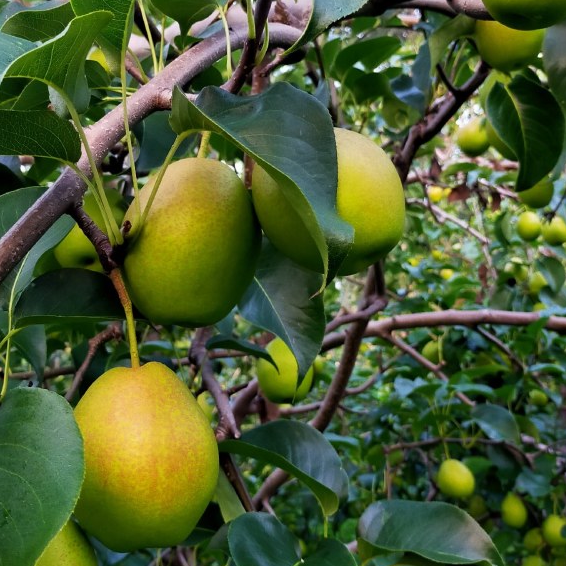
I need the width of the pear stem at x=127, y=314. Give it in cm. 0.3 cm
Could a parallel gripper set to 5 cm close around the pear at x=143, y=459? no
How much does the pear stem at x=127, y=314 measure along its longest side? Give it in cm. 4.5 cm
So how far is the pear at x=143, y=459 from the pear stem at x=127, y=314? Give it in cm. 6.9 cm
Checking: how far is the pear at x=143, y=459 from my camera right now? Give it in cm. 37.1 cm
